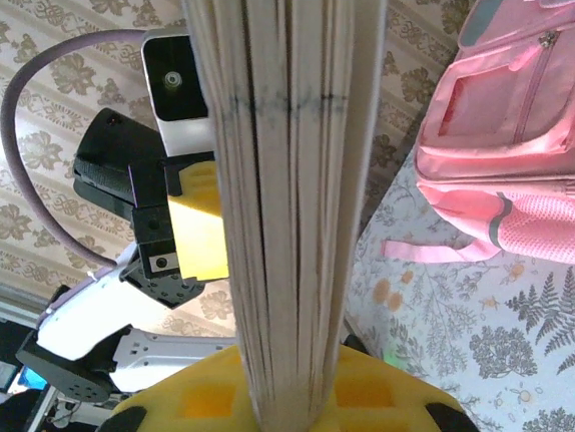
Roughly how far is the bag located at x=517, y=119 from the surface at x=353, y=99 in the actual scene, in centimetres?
I get 33.6cm.
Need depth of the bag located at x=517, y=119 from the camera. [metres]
0.327m from the camera.
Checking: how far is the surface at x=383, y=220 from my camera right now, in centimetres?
About 67.8cm from the camera.
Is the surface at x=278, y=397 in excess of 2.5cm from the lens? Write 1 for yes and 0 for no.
1
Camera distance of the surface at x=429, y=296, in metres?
Roughly 0.502m from the viewpoint.
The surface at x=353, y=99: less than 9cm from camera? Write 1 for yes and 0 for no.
1
